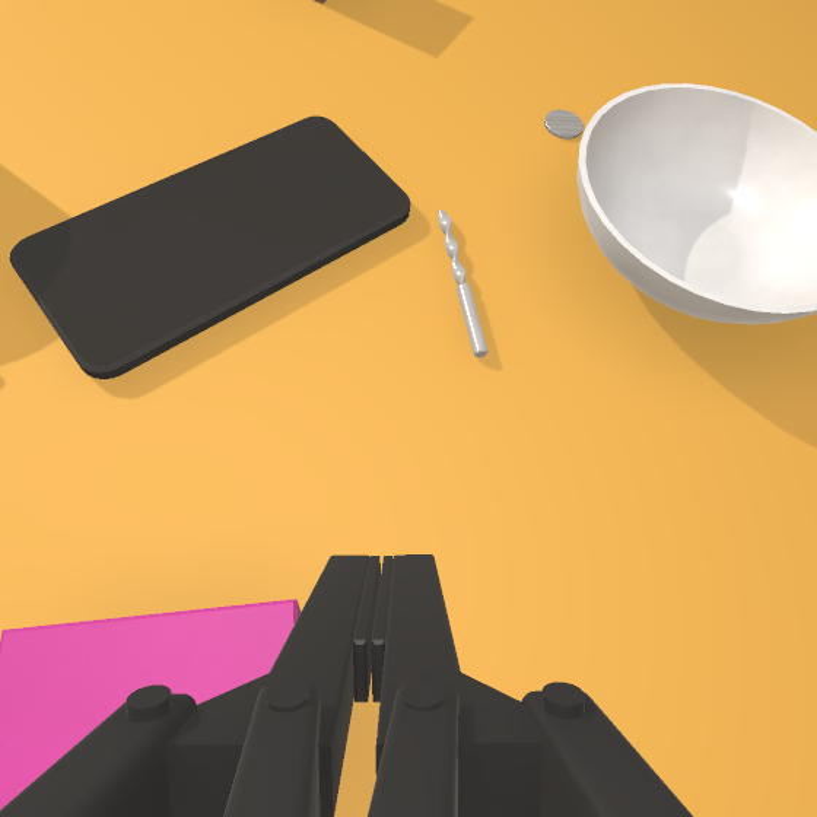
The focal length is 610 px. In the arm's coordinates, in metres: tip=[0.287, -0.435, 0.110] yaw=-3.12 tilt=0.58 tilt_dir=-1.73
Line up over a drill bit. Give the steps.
Drill bit: pixel (463, 289)
Where the gripper would land: (363, 633)
Error right in the image ≈ 0.039 m
Error up in the image ≈ 0.140 m
Image right, in the arm's axes = (cos(yaw), sin(yaw)) = (cos(-3.12), sin(-3.12)) = (-1.000, -0.022)
Image up, in the arm's axes = (-sin(yaw), cos(yaw)) = (0.022, -1.000)
Move = error right * image right + error up * image up = 0.039 * (-1.000, -0.022) + 0.140 * (0.022, -1.000) = (-0.036, -0.141) m
Target = tip + move = (0.287, -0.435) + (-0.036, -0.141) = (0.251, -0.576) m
Distance to move = sqrt((-0.036)^2 + (-0.141)^2) = 0.146 m
Already lined up (within 0.02 m)? 0.146 >= 0.02, so no
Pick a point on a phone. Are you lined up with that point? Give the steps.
Phone: pixel (204, 244)
Where the gripper would land: (363, 633)
Error right in the image ≈ -0.071 m
Error up in the image ≈ 0.154 m
Image right, in the arm's axes = (cos(yaw), sin(yaw)) = (cos(-3.12), sin(-3.12)) = (-1.000, -0.022)
Image up, in the arm's axes = (-sin(yaw), cos(yaw)) = (0.022, -1.000)
Move = error right * image right + error up * image up = -0.071 * (-1.000, -0.022) + 0.154 * (0.022, -1.000) = (0.074, -0.152) m
Target = tip + move = (0.287, -0.435) + (0.074, -0.152) = (0.361, -0.587) m
Distance to move = sqrt(0.074^2 + (-0.152)^2) = 0.169 m
Lined up (within 0.02 m)? 0.169 >= 0.02, so no
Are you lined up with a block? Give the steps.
Block: pixel (114, 663)
Where the gripper would land: (363, 633)
Error right in the image ≈ -0.062 m
Error up in the image ≈ -0.012 m
Image right, in the arm's axes = (cos(yaw), sin(yaw)) = (cos(-3.12), sin(-3.12)) = (-1.000, -0.022)
Image up, in the arm's axes = (-sin(yaw), cos(yaw)) = (0.022, -1.000)
Move = error right * image right + error up * image up = -0.062 * (-1.000, -0.022) + (-0.012) * (0.022, -1.000) = (0.062, 0.013) m
Target = tip + move = (0.287, -0.435) + (0.062, 0.013) = (0.349, -0.422) m
Distance to move = sqrt(0.062^2 + 0.013^2) = 0.063 m
Lined up (within 0.02 m)? 0.063 >= 0.02, so no
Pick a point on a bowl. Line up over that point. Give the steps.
Bowl: pixel (705, 202)
Where the gripper would land: (363, 633)
Error right in the image ≈ 0.165 m
Error up in the image ≈ 0.205 m
Image right, in the arm's axes = (cos(yaw), sin(yaw)) = (cos(-3.12), sin(-3.12)) = (-1.000, -0.022)
Image up, in the arm's axes = (-sin(yaw), cos(yaw)) = (0.022, -1.000)
Move = error right * image right + error up * image up = 0.165 * (-1.000, -0.022) + 0.205 * (0.022, -1.000) = (-0.160, -0.209) m
Target = tip + move = (0.287, -0.435) + (-0.160, -0.209) = (0.127, -0.644) m
Distance to move = sqrt((-0.160)^2 + (-0.209)^2) = 0.263 m
Already lined up (within 0.02 m)? 0.263 >= 0.02, so no
